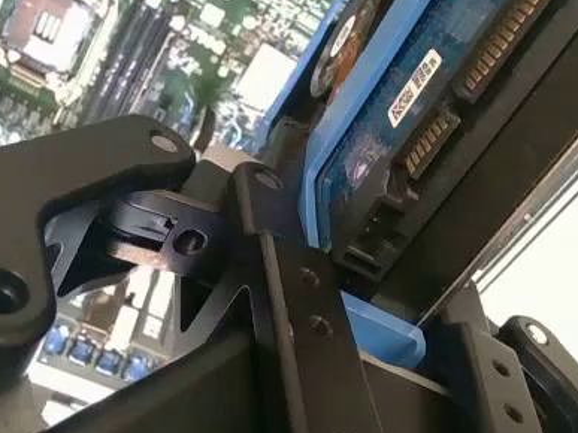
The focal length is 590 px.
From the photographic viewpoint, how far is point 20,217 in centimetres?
7.9

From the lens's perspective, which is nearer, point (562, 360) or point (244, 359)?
point (244, 359)

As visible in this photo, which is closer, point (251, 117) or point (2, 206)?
point (2, 206)

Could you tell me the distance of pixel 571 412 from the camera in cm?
10.2

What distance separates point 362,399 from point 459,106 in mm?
50

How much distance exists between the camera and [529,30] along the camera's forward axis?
3.48 inches

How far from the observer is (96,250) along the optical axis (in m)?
0.106

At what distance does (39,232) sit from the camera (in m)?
0.079

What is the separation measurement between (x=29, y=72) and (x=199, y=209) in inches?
15.52

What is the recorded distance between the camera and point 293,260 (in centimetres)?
9.5

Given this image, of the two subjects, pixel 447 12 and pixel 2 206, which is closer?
pixel 2 206

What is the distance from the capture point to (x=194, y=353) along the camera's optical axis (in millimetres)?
81

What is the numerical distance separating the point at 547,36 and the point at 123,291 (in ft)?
1.433

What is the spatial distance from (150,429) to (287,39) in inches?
15.40

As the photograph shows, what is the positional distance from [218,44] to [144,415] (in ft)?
1.283

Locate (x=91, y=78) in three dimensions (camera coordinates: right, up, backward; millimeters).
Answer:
(-147, 103, -445)

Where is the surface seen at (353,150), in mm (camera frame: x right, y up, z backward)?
(13, 14, -119)

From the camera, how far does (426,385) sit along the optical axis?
0.097 metres

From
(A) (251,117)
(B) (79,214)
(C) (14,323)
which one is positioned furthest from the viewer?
(A) (251,117)

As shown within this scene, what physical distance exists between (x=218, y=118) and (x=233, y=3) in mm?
89

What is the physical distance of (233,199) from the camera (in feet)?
0.361

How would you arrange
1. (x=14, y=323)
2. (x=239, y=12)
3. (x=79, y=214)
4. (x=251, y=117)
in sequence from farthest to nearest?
(x=251, y=117), (x=239, y=12), (x=79, y=214), (x=14, y=323)

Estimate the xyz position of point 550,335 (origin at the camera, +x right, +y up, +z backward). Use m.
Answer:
(0.054, -0.024, -0.120)
